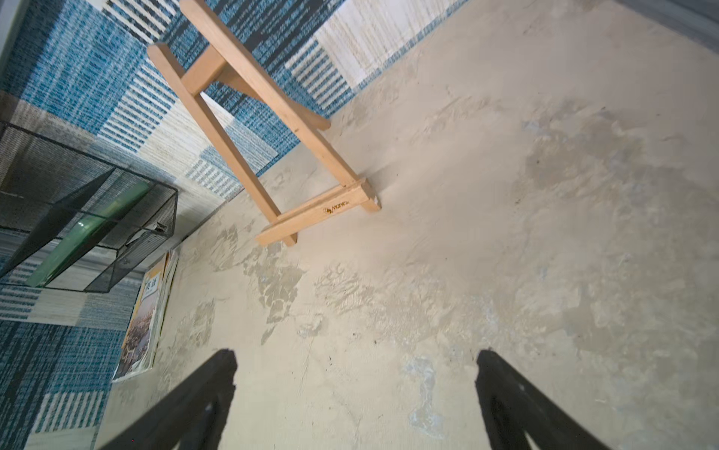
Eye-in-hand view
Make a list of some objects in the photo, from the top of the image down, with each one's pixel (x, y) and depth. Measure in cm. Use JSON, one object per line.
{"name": "wooden easel", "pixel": [225, 60], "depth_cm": 25.7}
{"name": "green folder", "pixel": [89, 230], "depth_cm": 45.2}
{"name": "magazine", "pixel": [139, 344], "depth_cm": 58.4}

